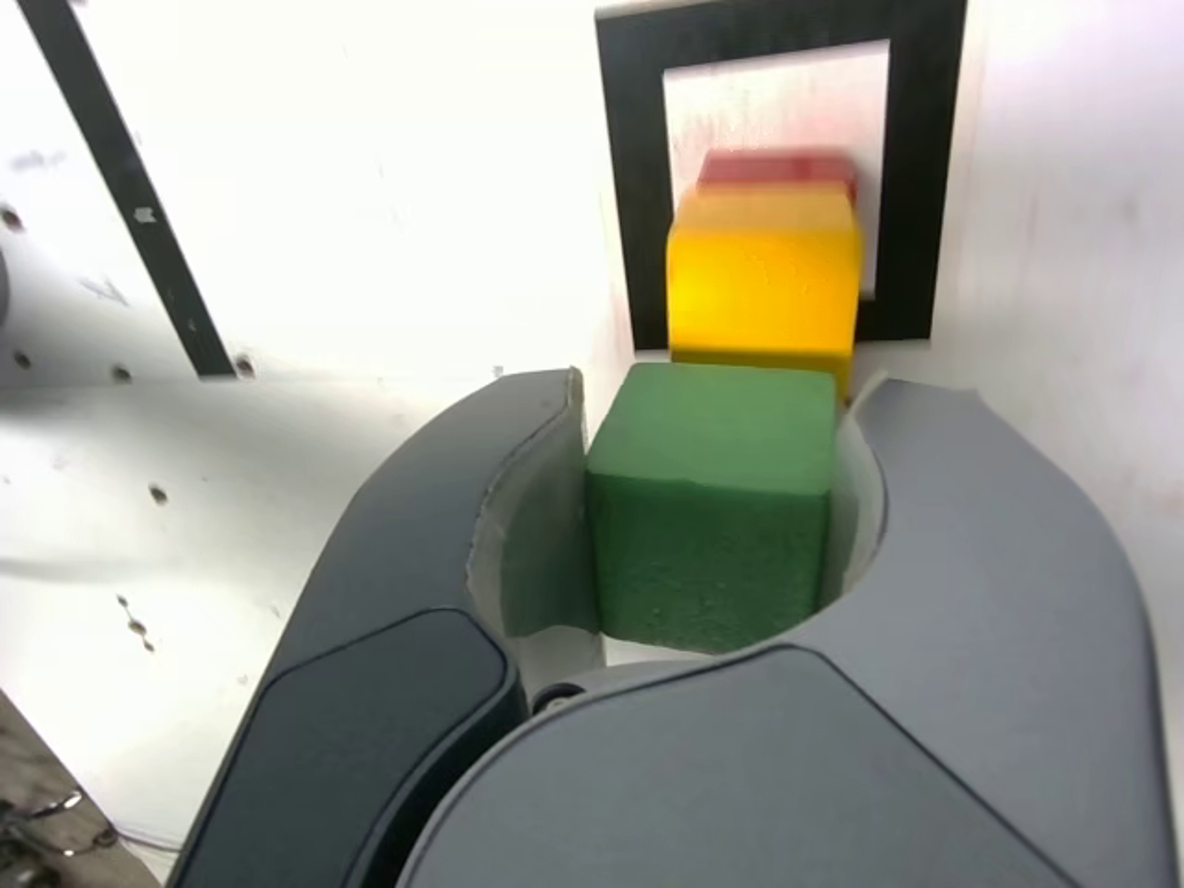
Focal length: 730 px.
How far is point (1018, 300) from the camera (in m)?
0.220
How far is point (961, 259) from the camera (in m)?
0.218
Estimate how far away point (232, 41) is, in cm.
22.8
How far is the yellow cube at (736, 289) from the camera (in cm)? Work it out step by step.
Real size ≈ 3.9 cm
Endpoints: (668, 289), (857, 289)
Size in pixels = 857 - 668 = 189 px
Depth = focal length × real size / size in pixels = 730 × 3.9 / 189 = 15.1 cm
